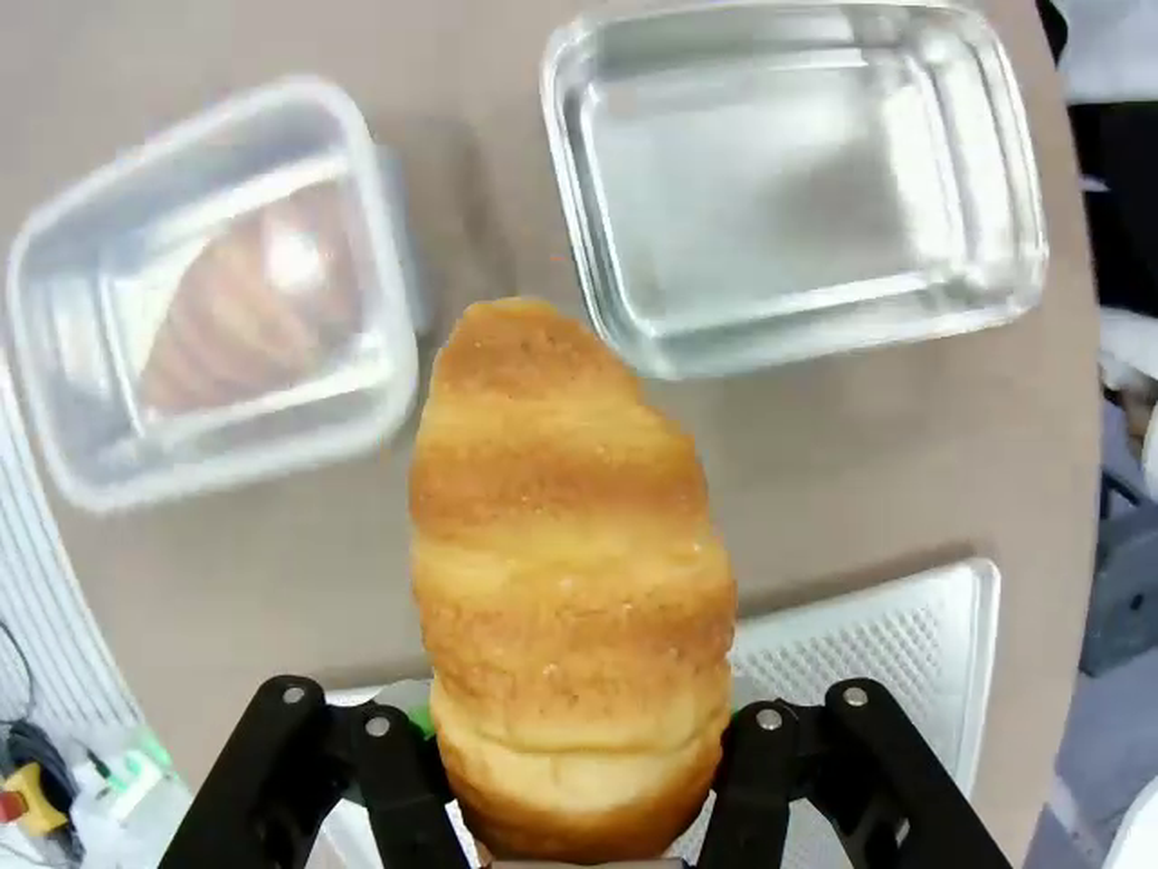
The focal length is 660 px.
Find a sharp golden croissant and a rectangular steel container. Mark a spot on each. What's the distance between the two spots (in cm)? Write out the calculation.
Sharp golden croissant: at (569, 600), depth ≈ 8.4 cm
Rectangular steel container: at (795, 171), depth ≈ 25.0 cm
Difference across the image ≈ 16.5 cm
Depth difference = 25.0 - 8.4 = 16.6 cm
Total distance = √(difference across the image² + depth difference²) = √(16.5² + 16.6²) = 23.4 cm
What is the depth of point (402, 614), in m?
0.309
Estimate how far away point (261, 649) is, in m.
0.317
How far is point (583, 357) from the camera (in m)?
0.098
